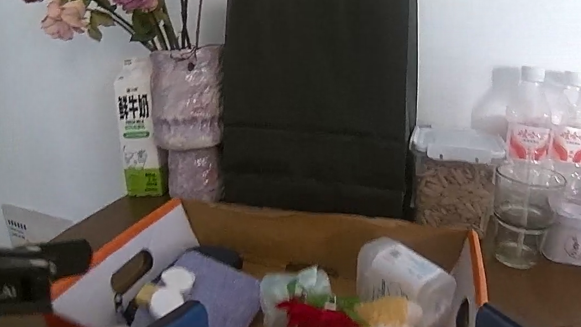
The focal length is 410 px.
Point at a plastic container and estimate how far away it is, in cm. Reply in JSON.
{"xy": [454, 161], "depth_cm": 48.1}
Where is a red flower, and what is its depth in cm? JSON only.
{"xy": [315, 326], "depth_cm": 27.4}
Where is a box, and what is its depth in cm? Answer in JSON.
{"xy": [144, 164], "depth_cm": 63.1}
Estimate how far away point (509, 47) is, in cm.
50.9
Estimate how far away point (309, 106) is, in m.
0.509
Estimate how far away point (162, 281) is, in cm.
33.9
